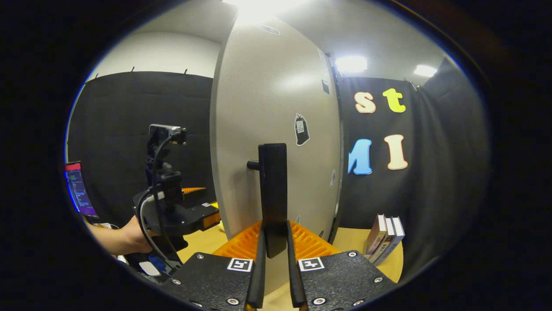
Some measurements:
- farther of the surface at 355,221 and the surface at 283,155: the surface at 355,221
- farther of the surface at 319,169 and the surface at 248,216: the surface at 319,169
- estimated depth of the surface at 235,102: 0.113 metres
